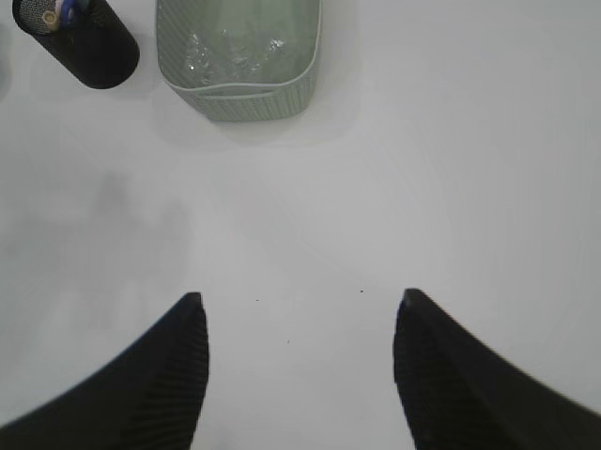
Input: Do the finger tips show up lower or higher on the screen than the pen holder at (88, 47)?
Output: Lower
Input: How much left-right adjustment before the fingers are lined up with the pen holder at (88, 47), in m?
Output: Left by 0.202m
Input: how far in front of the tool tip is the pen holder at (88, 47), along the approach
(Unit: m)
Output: 0.397m
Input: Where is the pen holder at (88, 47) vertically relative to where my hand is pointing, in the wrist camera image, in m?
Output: Up by 0.027m
